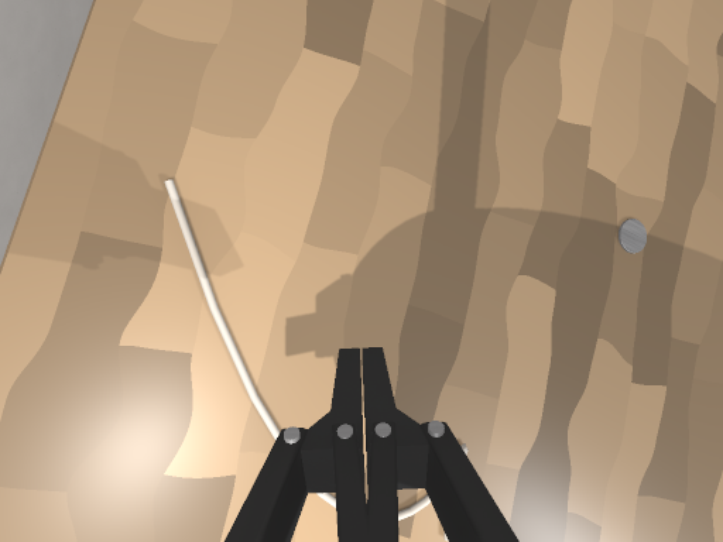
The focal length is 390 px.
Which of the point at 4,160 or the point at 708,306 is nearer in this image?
the point at 708,306

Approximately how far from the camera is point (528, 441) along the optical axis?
0.234m

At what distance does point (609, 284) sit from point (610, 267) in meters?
0.011

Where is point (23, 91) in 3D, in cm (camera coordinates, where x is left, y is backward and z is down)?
(36.7, -42.7, -19.5)

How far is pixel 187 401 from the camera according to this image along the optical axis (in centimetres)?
18.3

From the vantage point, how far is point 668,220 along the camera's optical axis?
0.271 metres

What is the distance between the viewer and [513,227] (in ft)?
0.774

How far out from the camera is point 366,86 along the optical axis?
0.213 m

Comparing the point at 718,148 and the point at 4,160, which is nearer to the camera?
the point at 718,148

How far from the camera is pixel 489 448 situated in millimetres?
227

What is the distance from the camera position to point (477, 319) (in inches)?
8.95

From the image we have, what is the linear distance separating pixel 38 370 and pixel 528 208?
26.3 centimetres

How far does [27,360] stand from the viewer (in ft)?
0.547

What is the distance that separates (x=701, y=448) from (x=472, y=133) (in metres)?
0.269

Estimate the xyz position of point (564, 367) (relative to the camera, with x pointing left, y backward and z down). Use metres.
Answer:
(-0.125, -0.243, 0.060)

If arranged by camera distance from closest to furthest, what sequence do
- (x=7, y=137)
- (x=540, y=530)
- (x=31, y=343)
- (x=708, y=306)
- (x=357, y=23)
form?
(x=31, y=343), (x=357, y=23), (x=540, y=530), (x=708, y=306), (x=7, y=137)

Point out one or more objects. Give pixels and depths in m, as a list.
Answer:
- coin (633, 236): 0.259 m

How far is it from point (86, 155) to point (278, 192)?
3.34 inches
